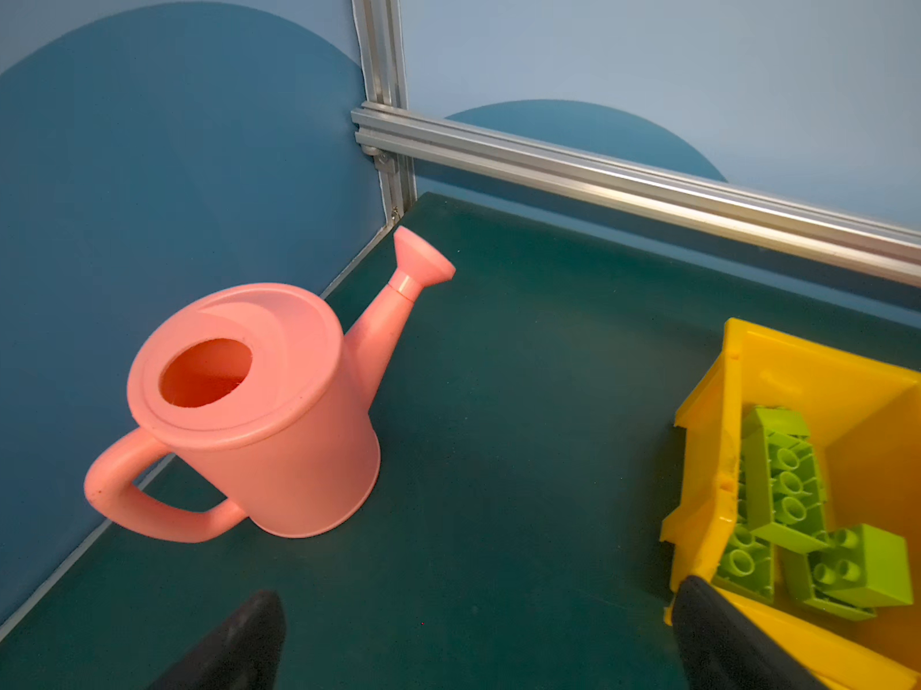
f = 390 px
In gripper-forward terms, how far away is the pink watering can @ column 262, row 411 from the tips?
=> Approximately 0.073 m.
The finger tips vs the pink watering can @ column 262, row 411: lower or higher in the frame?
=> Lower.
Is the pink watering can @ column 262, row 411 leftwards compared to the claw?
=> Yep.
